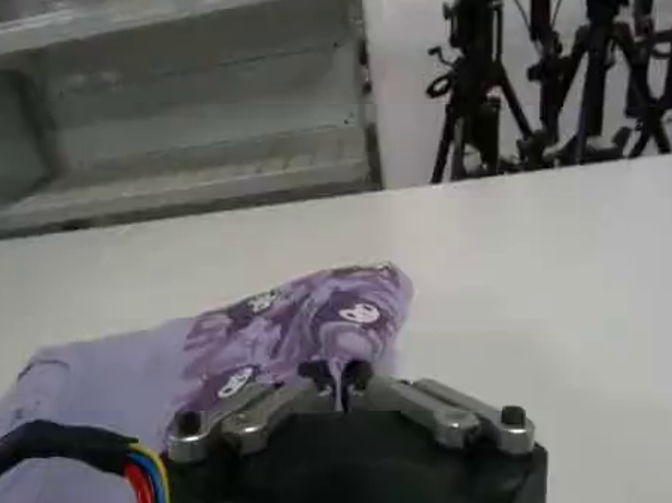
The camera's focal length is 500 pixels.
Depth reading at the point at (x=526, y=165) (meters)? Tell me briefly.
Looks like 1.11 m.
Find the distance between the point at (x=48, y=60) and the camera. (in meters) Tell me briefly.
About 1.32 m.
Is the point at (x=99, y=94) nearer to the point the photo was taken from than the point at (x=188, y=293)?
No.
